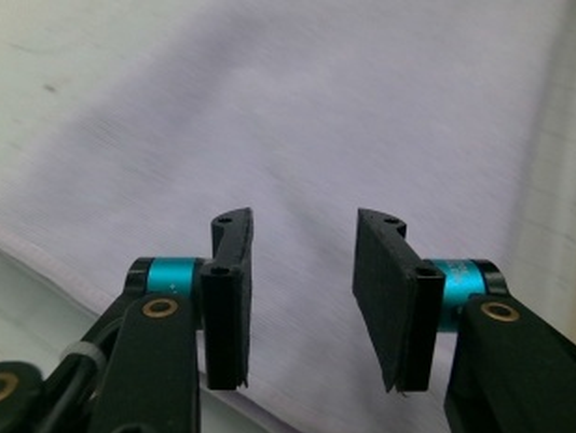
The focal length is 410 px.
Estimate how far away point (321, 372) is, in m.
0.14
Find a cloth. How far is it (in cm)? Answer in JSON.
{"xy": [304, 111], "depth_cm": 20.6}
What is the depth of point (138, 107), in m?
0.21
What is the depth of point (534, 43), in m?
0.24
